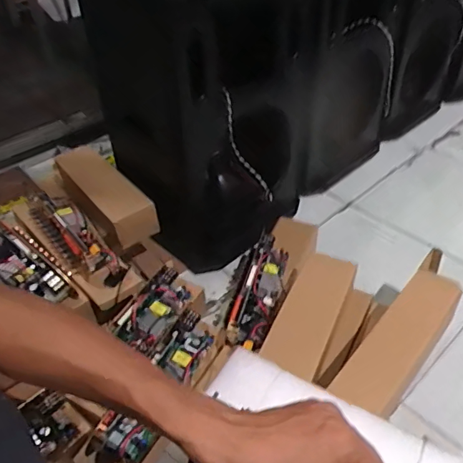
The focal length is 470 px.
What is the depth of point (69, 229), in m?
0.889
